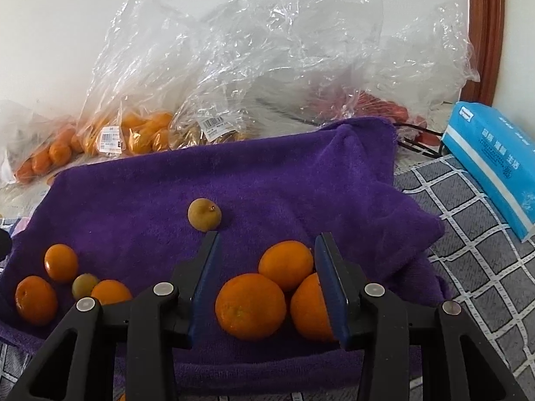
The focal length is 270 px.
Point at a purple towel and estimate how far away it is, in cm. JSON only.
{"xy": [120, 213], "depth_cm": 23.5}
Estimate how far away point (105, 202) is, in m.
0.24
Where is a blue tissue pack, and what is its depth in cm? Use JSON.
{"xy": [478, 149], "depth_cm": 20.6}
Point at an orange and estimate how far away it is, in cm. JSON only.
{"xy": [250, 303], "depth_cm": 12.9}
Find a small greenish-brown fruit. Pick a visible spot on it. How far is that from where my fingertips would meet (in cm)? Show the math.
Where the fingertips would meet: pixel (271, 244), depth ~ 12.9 cm
Small greenish-brown fruit: pixel (204, 213), depth ~ 20.1 cm
Ahead = object depth - fingertip depth = 20.1 - 12.9 = 7.2 cm
Right of the fingertips ~ -5.1 cm
Down from the fingertips ~ -0.4 cm
Straight-line distance = sqrt(ahead**2 + right**2 + down**2) = sqrt(7.2**2 + (-5.1)**2 + (-0.4)**2) = 8.8 cm
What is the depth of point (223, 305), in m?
0.13
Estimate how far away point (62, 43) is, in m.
0.32
